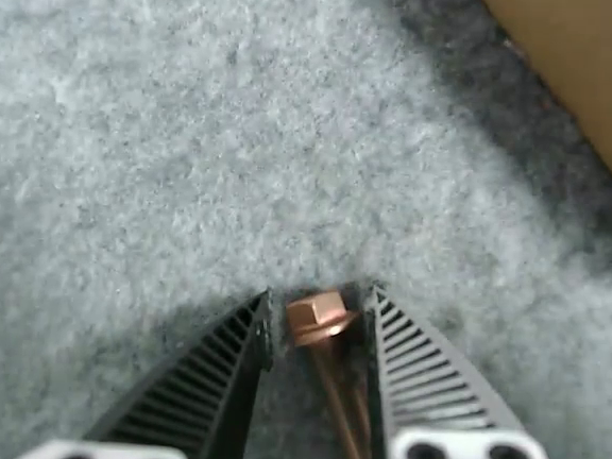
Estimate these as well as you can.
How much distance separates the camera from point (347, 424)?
0.115m.

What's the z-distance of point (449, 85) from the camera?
0.133m.

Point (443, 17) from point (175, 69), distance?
0.077m.

